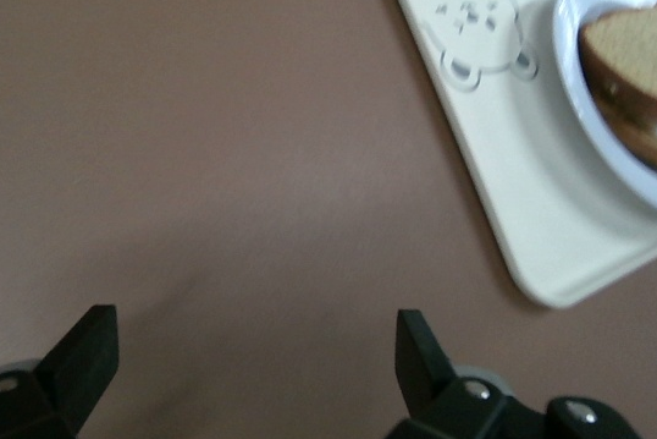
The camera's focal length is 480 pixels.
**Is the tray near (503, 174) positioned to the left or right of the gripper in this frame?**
Right

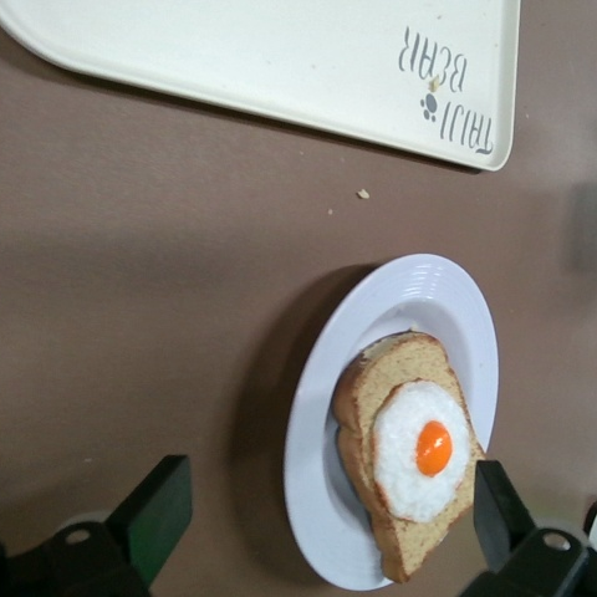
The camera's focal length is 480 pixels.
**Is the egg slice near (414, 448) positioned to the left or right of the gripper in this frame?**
Right

